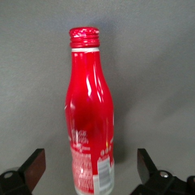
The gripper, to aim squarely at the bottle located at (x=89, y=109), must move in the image up.
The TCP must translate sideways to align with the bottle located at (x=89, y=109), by 0.1 cm right.
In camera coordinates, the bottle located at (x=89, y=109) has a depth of 14.0 cm.
